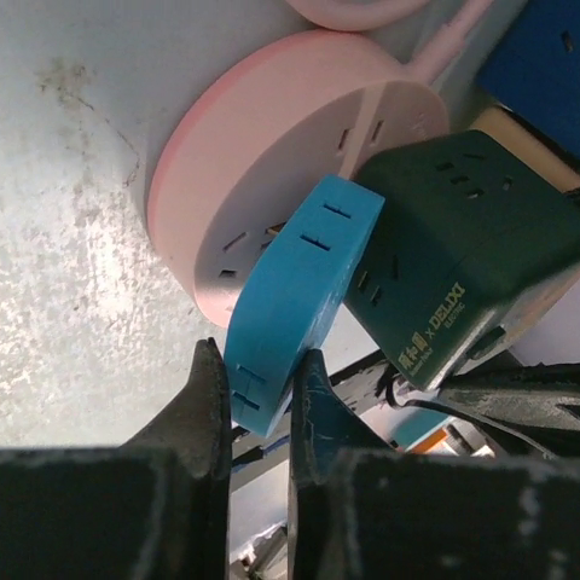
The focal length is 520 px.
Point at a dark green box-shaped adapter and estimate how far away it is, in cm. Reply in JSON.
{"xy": [486, 244], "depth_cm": 12.9}
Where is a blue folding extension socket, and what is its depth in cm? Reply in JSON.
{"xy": [297, 284], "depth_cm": 10.6}
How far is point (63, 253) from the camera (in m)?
0.135
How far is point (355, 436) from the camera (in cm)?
8.1
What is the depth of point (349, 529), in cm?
3.3
